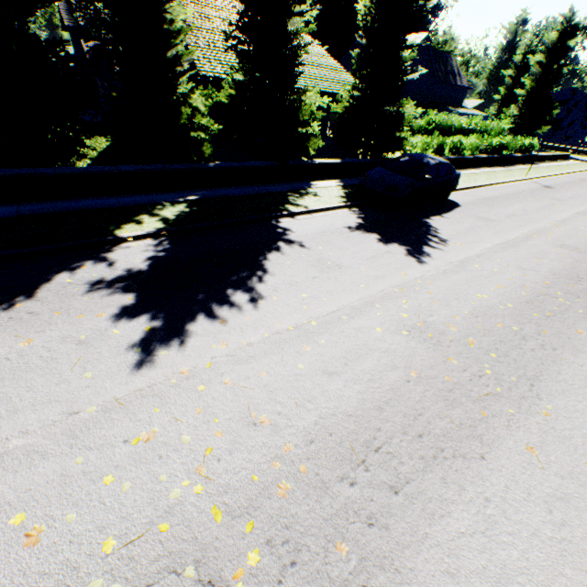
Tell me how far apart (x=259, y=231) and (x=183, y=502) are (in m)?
6.43

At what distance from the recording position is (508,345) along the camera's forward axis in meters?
4.97

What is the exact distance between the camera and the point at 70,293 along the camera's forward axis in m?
4.97

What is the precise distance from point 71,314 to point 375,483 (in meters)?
4.84

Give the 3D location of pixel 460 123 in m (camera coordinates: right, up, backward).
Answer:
(14.95, 15.20, -26.22)

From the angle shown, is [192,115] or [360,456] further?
[192,115]

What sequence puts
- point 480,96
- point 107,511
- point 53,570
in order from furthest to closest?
1. point 480,96
2. point 107,511
3. point 53,570

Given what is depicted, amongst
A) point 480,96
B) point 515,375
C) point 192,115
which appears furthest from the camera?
point 480,96

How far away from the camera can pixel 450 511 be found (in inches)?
111

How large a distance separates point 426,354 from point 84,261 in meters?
6.58

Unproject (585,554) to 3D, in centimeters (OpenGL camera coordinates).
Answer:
(263, -235, -264)

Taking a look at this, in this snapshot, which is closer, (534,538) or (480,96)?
(534,538)

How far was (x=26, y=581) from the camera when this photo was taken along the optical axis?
2.15m

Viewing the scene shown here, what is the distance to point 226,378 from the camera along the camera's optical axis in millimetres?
3834

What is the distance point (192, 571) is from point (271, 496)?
0.79m

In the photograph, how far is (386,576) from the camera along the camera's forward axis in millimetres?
2379

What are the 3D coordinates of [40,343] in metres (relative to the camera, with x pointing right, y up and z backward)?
(-3.45, -0.68, -4.01)

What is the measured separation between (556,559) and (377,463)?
1612 mm

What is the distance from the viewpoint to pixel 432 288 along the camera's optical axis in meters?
6.32

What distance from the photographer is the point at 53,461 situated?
111 inches

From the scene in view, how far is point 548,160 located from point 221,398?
40.3m

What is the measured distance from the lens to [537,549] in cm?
263

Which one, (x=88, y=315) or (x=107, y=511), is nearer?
(x=107, y=511)
